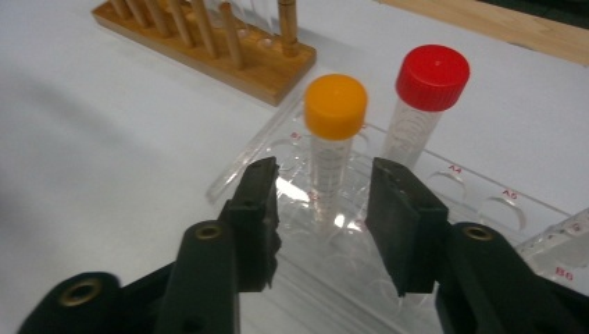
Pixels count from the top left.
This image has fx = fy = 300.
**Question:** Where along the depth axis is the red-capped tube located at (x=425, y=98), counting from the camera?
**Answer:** approx. 9.5 centimeters

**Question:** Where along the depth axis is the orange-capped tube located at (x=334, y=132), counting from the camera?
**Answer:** approx. 9.7 centimeters

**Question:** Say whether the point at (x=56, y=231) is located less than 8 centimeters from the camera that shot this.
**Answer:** no

